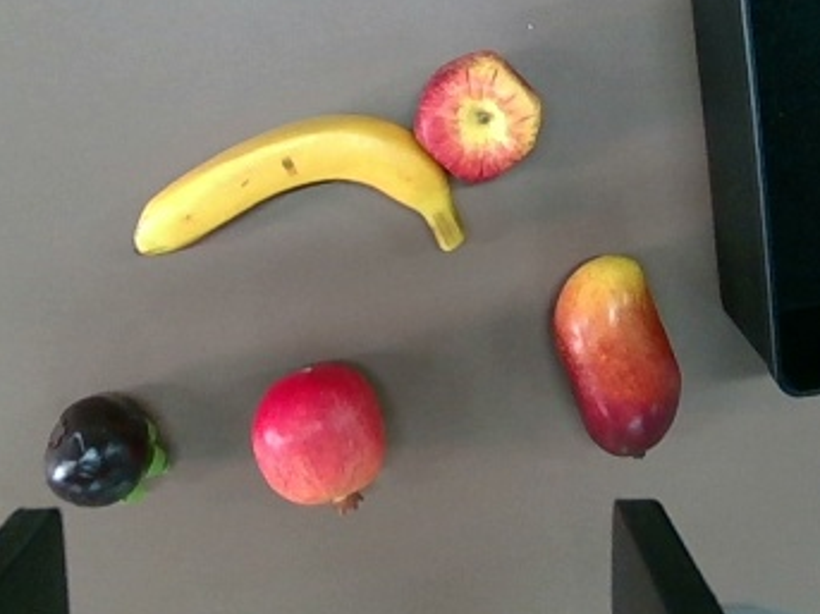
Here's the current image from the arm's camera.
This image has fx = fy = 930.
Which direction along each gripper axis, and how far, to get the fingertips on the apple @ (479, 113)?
Measured from the fingertips in gripper coordinates, the apple @ (479, 113) lies 49 millimeters right, 65 millimeters up and 334 millimeters forward.
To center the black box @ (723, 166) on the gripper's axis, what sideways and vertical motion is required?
To center the black box @ (723, 166) on the tool axis, the gripper moves 193 millimeters right and 34 millimeters up.
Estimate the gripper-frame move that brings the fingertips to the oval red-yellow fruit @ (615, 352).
Using the gripper's own axes, the move from the fingertips to the oval red-yellow fruit @ (615, 352) is 130 millimeters right, 72 millimeters down and 360 millimeters forward.
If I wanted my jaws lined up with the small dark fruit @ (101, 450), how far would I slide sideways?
162 millimeters left to line up with the small dark fruit @ (101, 450).
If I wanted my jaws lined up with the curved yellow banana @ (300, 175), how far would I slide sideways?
49 millimeters left to line up with the curved yellow banana @ (300, 175).
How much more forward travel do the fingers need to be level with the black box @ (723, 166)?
Estimated 372 millimeters.
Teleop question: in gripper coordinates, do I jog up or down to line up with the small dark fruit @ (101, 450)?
For pointing at the small dark fruit @ (101, 450), the required vertical shift in gripper coordinates is down.
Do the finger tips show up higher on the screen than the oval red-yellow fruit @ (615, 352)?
No.
